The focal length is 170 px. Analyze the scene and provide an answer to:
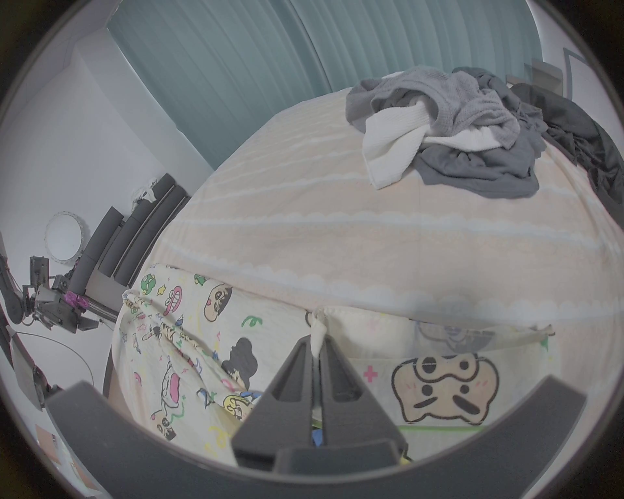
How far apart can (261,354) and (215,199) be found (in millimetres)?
401

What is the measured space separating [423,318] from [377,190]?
142 millimetres

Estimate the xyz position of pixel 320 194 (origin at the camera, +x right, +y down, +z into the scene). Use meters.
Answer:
(0.013, -0.073, 0.215)

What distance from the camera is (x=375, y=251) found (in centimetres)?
14.2

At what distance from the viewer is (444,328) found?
8.5 cm

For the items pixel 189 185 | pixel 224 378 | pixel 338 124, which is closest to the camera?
pixel 224 378

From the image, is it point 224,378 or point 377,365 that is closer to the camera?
point 377,365

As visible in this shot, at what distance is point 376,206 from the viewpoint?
0.169 m

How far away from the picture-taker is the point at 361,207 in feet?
0.579

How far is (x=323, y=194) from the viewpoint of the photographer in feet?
0.699

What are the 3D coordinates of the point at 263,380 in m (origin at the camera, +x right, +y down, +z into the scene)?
(-0.034, 0.091, 0.097)

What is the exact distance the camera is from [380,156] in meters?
0.192

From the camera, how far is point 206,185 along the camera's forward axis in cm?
52.9

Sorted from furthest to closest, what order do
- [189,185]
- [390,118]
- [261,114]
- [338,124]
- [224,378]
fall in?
[189,185]
[261,114]
[338,124]
[390,118]
[224,378]

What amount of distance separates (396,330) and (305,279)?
0.087 meters

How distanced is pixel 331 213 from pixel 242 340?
0.508 ft

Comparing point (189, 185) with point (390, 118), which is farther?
point (189, 185)

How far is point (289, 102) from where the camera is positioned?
3.455 feet

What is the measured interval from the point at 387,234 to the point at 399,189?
65 mm

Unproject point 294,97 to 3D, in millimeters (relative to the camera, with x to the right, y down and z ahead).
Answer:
(-129, -1165, 1004)

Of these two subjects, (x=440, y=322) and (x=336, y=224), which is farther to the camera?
(x=336, y=224)

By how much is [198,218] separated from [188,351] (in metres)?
0.332

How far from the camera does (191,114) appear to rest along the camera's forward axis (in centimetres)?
117.5
